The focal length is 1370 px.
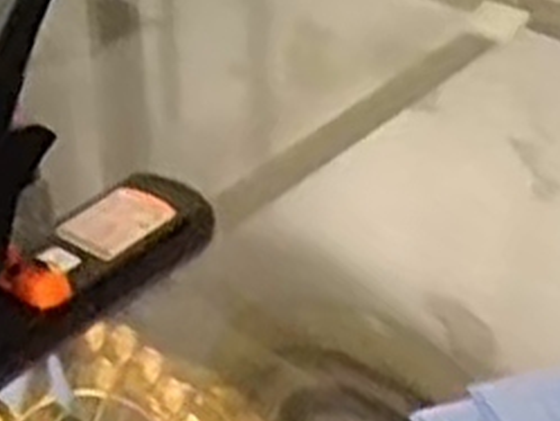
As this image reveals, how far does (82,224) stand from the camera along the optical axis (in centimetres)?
106.0

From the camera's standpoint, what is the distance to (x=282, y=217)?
200.7 centimetres

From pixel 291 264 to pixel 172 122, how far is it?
295mm

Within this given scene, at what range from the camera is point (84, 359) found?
1760 mm

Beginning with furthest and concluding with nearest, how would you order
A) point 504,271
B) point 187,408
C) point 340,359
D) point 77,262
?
point 340,359
point 504,271
point 187,408
point 77,262

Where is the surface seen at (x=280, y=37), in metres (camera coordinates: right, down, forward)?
(-0.001, -0.243, 1.939)

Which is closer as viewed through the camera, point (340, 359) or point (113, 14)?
point (113, 14)

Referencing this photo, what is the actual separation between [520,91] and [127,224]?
0.825 meters

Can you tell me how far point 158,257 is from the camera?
1040mm

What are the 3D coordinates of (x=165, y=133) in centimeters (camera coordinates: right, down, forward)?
(-17.8, -11.9, 212.9)

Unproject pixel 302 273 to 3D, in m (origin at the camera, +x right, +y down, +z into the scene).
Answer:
(0.034, 0.095, 2.090)

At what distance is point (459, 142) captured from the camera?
1.828 meters

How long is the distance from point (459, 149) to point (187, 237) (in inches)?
32.98

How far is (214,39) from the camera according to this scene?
6.600ft

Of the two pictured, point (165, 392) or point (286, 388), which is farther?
point (286, 388)

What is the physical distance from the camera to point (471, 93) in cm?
178.1

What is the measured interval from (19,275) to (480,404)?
32.6 centimetres

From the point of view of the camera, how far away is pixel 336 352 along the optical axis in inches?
86.41

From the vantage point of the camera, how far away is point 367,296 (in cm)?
206.2

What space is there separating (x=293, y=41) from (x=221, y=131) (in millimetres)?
207

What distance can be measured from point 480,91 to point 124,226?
2.705 ft

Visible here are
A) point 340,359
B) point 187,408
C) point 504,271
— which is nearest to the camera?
point 187,408

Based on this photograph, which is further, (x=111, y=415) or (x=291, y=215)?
(x=291, y=215)
